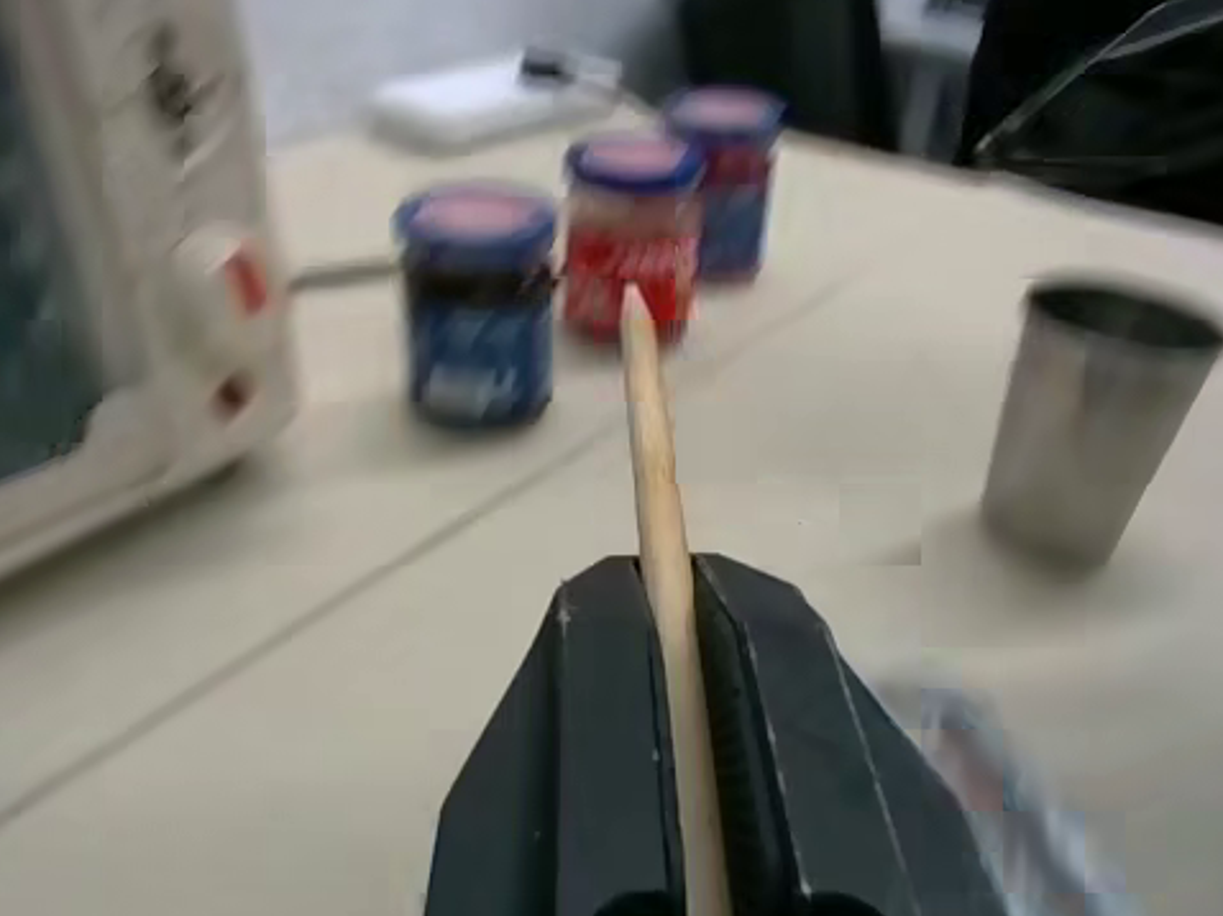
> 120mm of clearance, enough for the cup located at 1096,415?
yes
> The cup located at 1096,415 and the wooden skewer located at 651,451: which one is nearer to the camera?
the wooden skewer
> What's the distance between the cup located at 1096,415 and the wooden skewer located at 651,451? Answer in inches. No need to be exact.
10in
